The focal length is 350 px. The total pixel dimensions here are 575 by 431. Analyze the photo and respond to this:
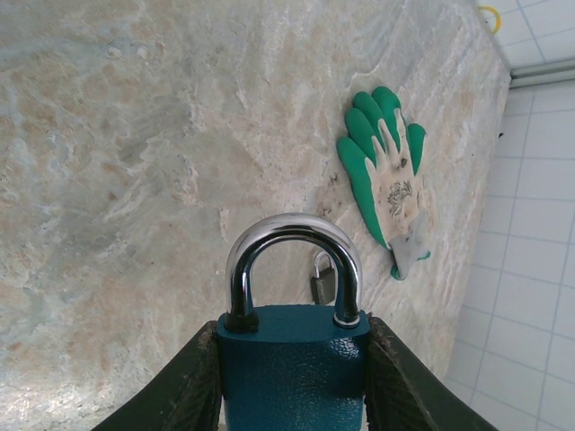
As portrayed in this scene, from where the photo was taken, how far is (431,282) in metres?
0.499

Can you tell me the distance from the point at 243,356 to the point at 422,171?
1.397 ft

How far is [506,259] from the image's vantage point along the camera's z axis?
24.69 inches

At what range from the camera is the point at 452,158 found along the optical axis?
1.631 ft

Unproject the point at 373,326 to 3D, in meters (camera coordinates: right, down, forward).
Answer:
(0.022, 0.027, 0.088)

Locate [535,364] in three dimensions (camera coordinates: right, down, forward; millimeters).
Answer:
(402, 238, 564)

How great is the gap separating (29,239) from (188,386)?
0.170 meters

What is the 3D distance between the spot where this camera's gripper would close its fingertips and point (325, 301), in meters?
0.244

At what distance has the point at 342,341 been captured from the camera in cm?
8.3

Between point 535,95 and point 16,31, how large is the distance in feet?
2.562

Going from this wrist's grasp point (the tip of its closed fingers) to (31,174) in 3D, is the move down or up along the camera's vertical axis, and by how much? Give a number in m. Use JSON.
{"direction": "up", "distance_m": 0.055}

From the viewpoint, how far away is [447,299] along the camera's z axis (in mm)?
544

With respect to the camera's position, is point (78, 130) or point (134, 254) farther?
point (134, 254)

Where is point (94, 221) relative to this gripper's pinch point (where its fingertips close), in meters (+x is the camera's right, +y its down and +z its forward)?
(-0.113, -0.031, 0.109)

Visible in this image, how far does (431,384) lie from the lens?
6.5 centimetres

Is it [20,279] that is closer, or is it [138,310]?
[20,279]

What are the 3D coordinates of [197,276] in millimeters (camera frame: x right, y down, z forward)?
(-64, 42, 253)

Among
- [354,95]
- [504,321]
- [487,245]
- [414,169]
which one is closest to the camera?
[354,95]

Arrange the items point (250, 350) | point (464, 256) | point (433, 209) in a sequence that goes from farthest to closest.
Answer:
1. point (464, 256)
2. point (433, 209)
3. point (250, 350)

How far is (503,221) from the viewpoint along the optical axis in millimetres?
643

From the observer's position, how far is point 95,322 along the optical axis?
0.211 m

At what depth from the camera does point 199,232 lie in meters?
0.250

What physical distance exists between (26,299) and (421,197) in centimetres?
38.3

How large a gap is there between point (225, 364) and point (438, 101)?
46.5cm

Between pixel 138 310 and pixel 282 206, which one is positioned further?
pixel 282 206

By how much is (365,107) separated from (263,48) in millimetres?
113

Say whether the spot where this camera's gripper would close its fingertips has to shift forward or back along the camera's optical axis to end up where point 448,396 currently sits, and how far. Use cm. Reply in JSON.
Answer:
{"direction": "back", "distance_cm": 3.4}
